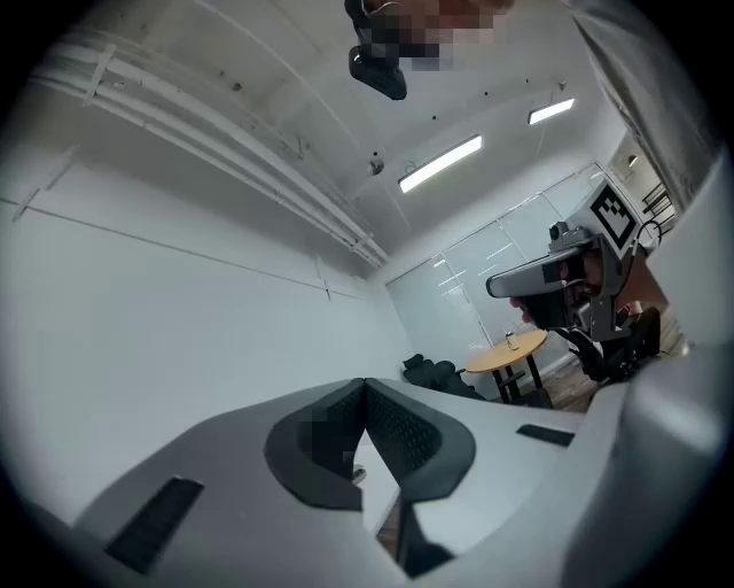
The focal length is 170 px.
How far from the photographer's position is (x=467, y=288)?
2.343 metres

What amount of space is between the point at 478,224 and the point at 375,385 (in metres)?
3.032

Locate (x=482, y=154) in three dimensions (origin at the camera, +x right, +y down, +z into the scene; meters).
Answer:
(2.031, -2.433, 2.155)

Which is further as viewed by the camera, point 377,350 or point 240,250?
point 377,350

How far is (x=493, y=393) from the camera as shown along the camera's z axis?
1.860 metres

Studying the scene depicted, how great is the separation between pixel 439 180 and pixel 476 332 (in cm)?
258.0

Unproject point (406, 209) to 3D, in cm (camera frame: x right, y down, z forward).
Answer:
(74.6, -152.8, 286.8)

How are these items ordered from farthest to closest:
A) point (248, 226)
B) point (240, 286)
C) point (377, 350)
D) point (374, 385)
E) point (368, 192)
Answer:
1. point (368, 192)
2. point (377, 350)
3. point (248, 226)
4. point (240, 286)
5. point (374, 385)

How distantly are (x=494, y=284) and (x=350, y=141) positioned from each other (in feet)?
7.879

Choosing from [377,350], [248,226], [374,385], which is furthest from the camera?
[377,350]

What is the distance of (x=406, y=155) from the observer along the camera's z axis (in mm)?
1949

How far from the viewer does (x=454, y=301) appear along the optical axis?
7.993 feet

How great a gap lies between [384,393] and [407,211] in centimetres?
326.7

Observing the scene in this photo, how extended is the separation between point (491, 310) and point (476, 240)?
1079mm

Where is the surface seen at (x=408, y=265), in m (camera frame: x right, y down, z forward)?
(0.738, -0.487, 2.828)

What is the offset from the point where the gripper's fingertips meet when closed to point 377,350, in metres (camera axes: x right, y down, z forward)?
(0.151, 0.632, 1.939)

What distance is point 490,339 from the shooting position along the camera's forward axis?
6.865 feet

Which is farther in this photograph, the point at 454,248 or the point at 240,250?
the point at 454,248

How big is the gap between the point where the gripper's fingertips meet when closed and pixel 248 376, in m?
0.962

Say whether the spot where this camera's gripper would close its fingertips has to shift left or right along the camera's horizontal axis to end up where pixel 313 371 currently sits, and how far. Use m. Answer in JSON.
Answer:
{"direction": "left", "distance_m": 0.370}

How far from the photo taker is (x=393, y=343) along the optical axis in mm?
2522

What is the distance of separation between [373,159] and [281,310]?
7.151 ft

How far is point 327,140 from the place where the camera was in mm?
1615

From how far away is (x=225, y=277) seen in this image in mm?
871

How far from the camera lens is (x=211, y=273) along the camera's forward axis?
797mm

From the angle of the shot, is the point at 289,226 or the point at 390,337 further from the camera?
the point at 390,337

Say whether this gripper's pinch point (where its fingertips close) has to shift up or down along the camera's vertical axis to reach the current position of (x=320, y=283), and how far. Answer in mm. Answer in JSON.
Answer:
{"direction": "up", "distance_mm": 172}
